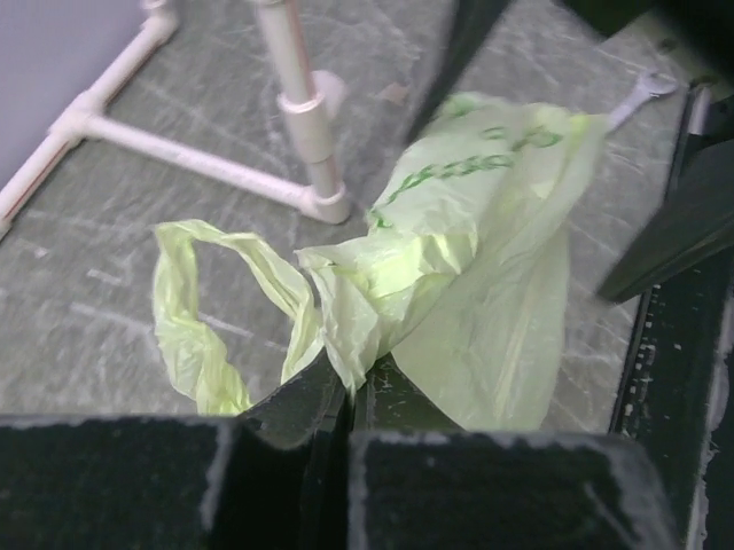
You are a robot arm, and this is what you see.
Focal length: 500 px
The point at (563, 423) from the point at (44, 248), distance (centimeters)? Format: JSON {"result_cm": 58.0}
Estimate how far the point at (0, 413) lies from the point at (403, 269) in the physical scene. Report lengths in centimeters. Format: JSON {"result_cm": 53.9}
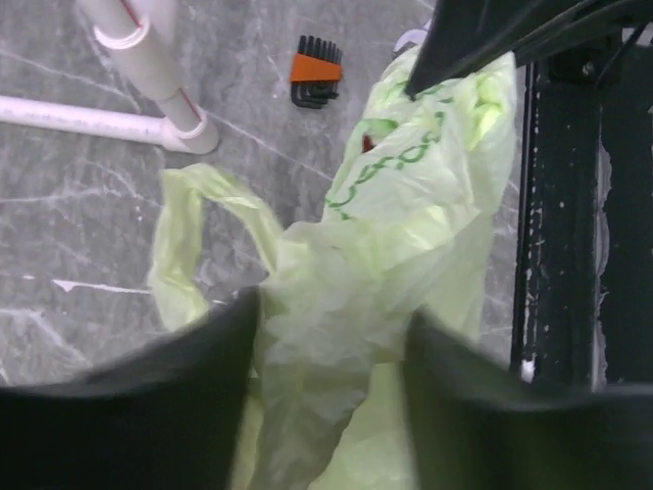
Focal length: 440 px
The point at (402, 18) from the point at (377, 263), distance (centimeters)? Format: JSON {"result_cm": 41.9}
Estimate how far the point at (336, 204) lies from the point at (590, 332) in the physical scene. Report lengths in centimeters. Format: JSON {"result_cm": 34.7}
